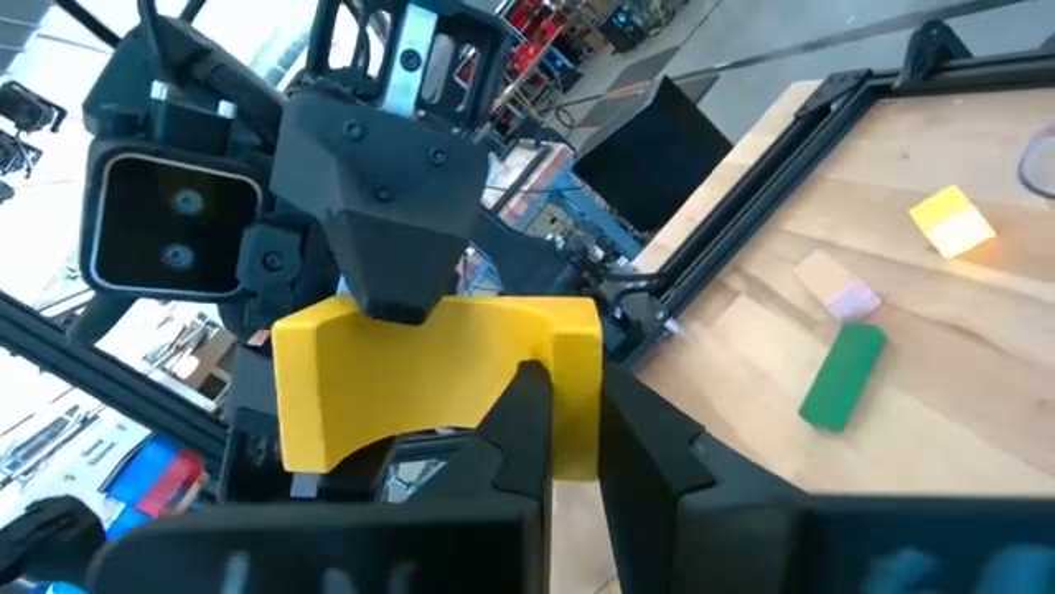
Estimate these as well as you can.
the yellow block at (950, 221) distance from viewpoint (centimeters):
34.5
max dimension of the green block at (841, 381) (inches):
3.0
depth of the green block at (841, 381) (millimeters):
348
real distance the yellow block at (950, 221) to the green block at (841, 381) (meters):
0.127
